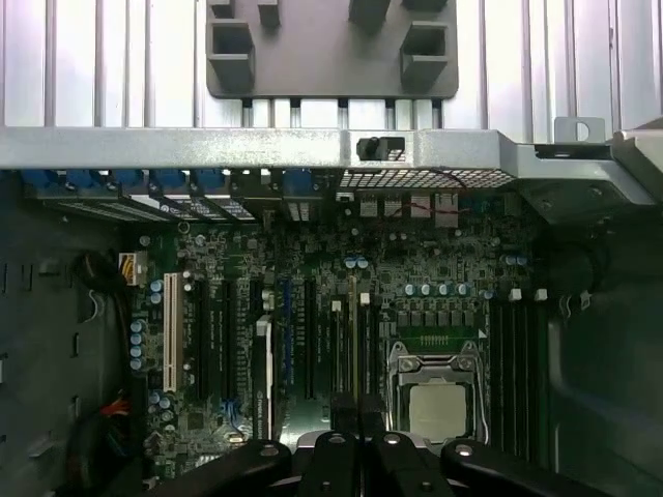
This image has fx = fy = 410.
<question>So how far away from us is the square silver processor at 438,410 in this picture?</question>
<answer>30.8 centimeters.</answer>
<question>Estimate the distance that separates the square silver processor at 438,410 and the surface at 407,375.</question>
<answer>3.5 centimeters.</answer>
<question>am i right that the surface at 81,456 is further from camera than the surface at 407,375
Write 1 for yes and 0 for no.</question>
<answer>0</answer>
